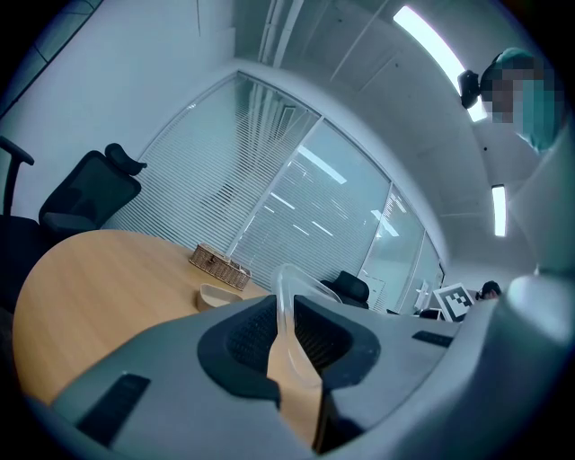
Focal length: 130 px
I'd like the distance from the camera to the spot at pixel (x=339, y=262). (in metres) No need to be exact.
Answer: ~1.16 m
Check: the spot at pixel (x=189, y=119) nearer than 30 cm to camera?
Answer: no
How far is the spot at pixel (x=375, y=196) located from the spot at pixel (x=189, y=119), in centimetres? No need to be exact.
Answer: ~200 cm
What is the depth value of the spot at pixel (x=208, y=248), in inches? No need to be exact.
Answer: ~25 in
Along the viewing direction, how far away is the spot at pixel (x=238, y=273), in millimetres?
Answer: ~649 mm
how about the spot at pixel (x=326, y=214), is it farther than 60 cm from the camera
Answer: yes
